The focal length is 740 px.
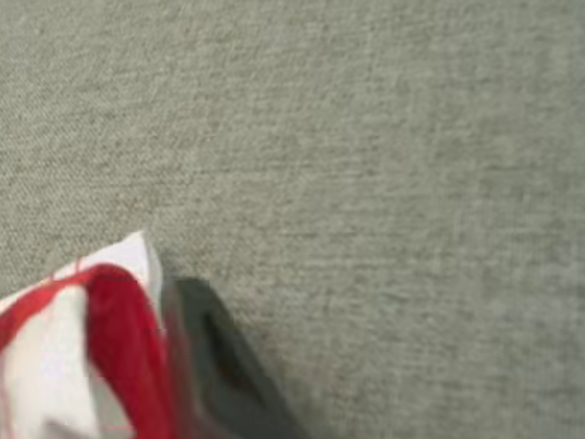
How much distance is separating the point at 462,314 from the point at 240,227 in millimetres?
33

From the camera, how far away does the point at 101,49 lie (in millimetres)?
149

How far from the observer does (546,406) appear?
0.093 meters

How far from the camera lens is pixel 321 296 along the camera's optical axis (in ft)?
0.349

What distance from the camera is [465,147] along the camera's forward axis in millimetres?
114

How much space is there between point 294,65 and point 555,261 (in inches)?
2.00

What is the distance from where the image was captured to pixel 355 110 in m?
0.122

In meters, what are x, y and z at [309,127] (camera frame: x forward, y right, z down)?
(0.122, 0.002, -0.014)

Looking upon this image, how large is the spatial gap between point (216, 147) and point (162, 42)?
31 mm

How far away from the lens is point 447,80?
0.120m

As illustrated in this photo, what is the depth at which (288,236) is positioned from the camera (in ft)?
0.369

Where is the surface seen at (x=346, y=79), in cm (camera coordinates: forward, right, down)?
(12.6, 0.8, -2.2)

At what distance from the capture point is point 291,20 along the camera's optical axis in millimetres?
136

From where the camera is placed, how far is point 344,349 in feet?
0.334

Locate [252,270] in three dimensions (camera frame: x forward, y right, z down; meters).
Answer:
(0.111, -0.006, 0.007)
